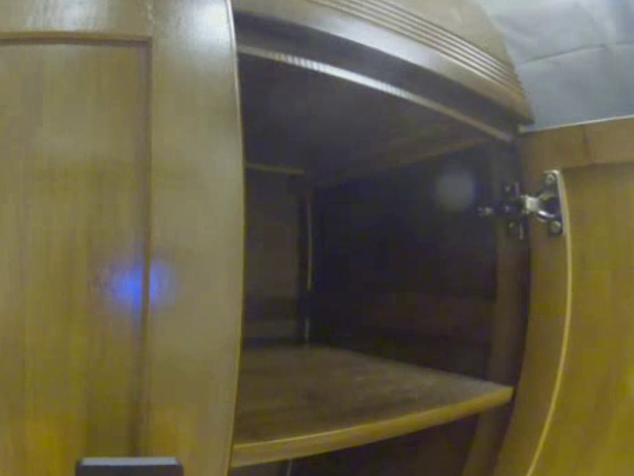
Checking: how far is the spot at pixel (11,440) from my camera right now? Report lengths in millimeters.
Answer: 109 mm
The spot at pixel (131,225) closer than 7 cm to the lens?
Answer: nope
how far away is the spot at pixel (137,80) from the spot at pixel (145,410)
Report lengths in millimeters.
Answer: 138 mm
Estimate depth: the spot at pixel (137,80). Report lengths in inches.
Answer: 5.8 in
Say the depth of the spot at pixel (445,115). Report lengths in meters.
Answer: 0.280 m
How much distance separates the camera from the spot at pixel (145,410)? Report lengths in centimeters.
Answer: 13.3 cm
